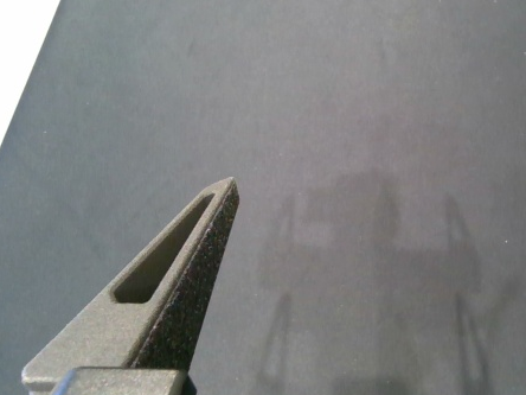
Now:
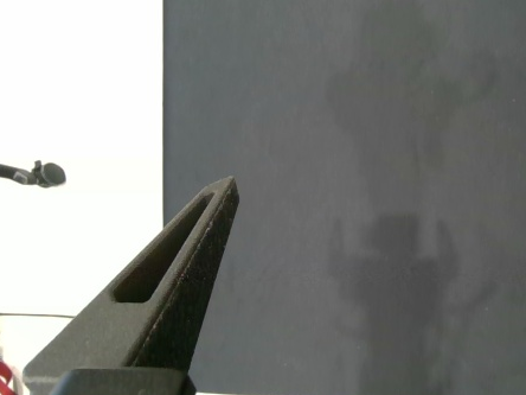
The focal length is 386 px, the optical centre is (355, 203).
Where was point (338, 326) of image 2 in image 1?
[259, 283]
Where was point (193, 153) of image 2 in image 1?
[76, 53]
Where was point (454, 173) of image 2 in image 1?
[432, 69]
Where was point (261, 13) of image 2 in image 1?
out of view
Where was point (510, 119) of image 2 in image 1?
[493, 16]
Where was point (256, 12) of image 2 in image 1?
out of view
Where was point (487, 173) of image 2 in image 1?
[476, 69]
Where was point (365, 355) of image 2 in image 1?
[305, 333]
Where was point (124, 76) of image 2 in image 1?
out of view
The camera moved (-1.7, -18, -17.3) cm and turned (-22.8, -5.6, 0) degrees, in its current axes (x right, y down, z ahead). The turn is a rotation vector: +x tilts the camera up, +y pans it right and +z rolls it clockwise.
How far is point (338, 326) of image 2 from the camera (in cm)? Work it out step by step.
Same point in image 1: (259, 283)
Lens distortion: small
Without the rotation = (259, 283) rotated by (22.8, 5.6, 0) degrees = (299, 127)
Parallax in y = 127 - 326 = -199 px
Pixels from centre = 127 - 203 = -76 px
Depth = (focal length * move down - pixels from centre * move ahead) / parallax = (386 * (-18) - (-76) * (-17.3)) / (-199) = (-6948 - 1314.8) / (-199) = -8262.8 / (-199) = 41.5 cm
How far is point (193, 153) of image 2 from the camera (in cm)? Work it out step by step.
Same point in image 1: (76, 53)
Lens distortion: small
Without the rotation = (76, 53) rotated by (22.8, 5.6, 0) degrees = (63, -148)
Parallax in y = -148 - 153 = -301 px
Pixels from centre = -148 - 203 = -351 px
Depth = (focal length * move down - pixels from centre * move ahead) / parallax = (386 * (-18) - (-351) * (-17.3)) / (-301) = (-6948 - 6072.3) / (-301) = -13020.3 / (-301) = 43.3 cm
